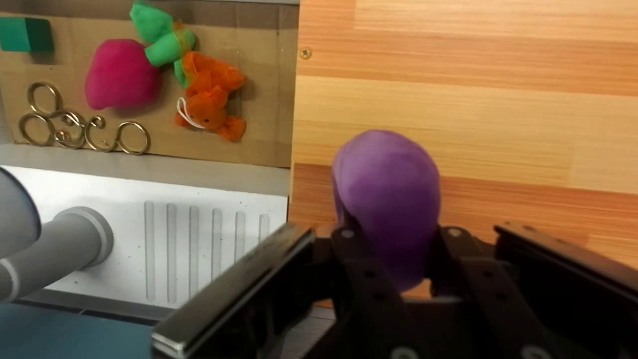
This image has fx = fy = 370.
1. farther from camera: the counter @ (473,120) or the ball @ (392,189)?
counter
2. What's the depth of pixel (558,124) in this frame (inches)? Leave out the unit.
9.3
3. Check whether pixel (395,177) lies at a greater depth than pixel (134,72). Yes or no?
no
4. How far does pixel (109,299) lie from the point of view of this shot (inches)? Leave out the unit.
12.2
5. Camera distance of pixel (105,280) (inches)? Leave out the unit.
12.0
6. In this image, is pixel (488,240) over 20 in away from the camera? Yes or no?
no
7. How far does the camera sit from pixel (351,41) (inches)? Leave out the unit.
9.5
